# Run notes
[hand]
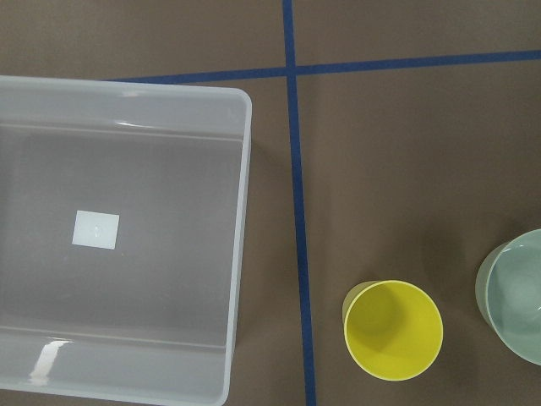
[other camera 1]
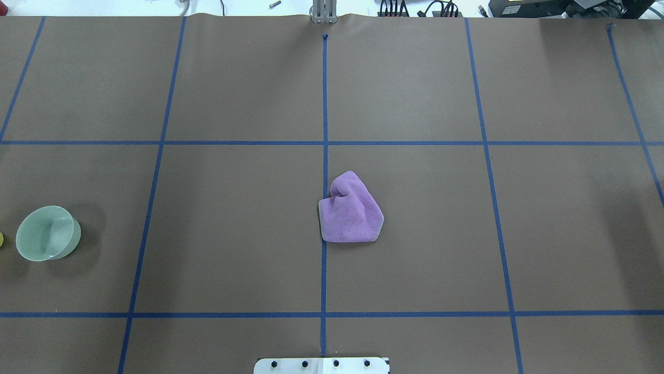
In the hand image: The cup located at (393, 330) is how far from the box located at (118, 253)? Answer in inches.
roughly 11.1in
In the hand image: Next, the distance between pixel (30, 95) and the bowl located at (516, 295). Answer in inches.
roughly 19.3in
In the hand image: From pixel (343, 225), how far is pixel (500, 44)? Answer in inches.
roughly 9.8in
